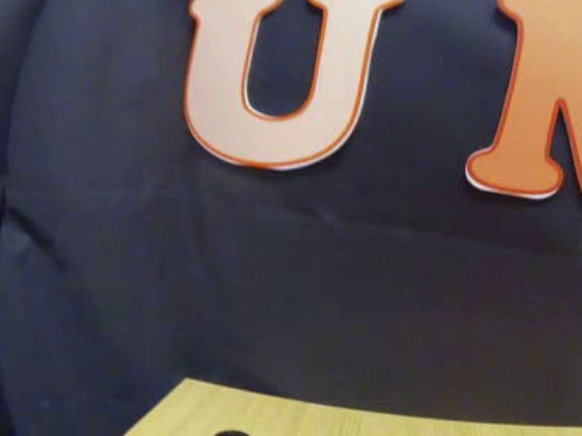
### Which is nearer in depth, the spot at (51, 269) or the spot at (565, 159)?
spot at (565, 159)

### Am I right that the spot at (450, 38) is closer to the camera than the spot at (250, 140), or not?
Yes.

### At what distance from the camera does the spot at (376, 108) appear? Give it in cm. Just the number.
53.1

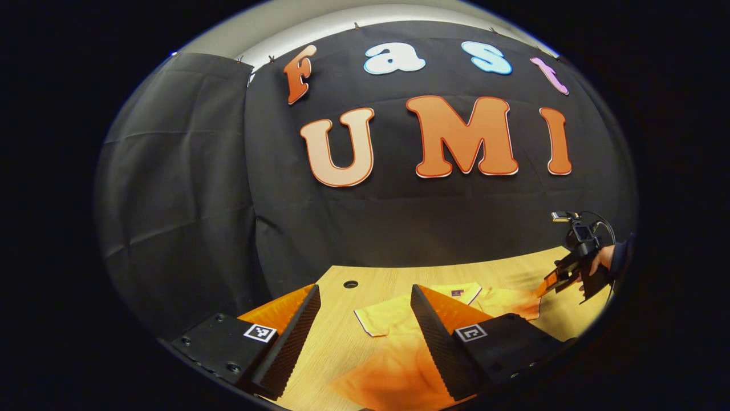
### Which is nearer in depth, the spot at (511, 181) or the spot at (317, 221)?
spot at (511, 181)

### Am I right that the spot at (220, 215) is closer to the camera than the spot at (382, 335), or not?
No.

### At what distance from the camera does the spot at (469, 194) appear? Give it in cm. Just the number.
55.2

